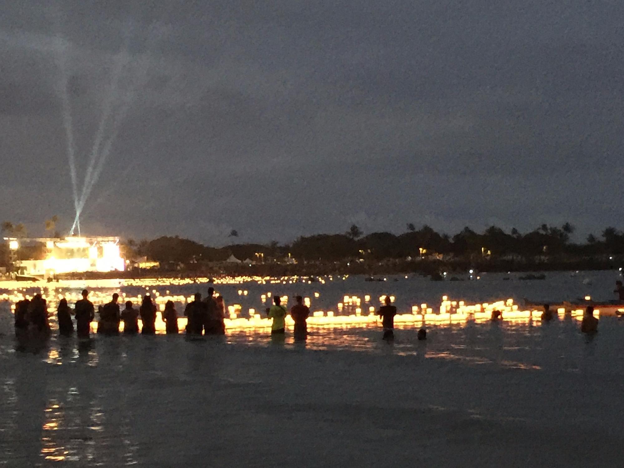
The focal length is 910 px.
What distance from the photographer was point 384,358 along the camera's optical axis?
728 inches

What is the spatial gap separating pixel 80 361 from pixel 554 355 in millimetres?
9885

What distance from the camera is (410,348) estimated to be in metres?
20.8

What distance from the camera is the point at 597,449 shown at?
995cm

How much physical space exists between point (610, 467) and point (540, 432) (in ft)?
5.80

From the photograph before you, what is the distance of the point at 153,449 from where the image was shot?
9.73m

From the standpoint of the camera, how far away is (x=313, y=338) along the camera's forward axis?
2319 cm

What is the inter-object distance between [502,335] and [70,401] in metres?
15.2

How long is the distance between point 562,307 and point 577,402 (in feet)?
79.9

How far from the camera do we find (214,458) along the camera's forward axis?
931 centimetres

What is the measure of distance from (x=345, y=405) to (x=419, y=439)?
2.48 meters

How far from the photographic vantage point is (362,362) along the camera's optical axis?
1788 cm

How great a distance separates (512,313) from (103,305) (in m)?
16.0

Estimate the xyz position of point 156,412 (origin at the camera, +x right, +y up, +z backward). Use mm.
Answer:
(-2041, -2336, -11969)

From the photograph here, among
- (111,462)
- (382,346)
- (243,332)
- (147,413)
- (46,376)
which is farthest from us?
(243,332)

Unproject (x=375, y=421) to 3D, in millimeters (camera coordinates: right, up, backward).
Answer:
(794, -2346, -11422)

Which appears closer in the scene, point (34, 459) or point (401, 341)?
point (34, 459)

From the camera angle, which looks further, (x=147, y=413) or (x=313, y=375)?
(x=313, y=375)

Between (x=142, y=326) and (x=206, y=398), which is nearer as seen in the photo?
(x=206, y=398)

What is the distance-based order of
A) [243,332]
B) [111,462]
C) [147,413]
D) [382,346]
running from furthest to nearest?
[243,332] > [382,346] > [147,413] > [111,462]

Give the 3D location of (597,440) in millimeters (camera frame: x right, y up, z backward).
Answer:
(3269, -2356, -10445)

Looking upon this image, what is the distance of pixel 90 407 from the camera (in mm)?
12305

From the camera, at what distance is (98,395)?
1344 centimetres
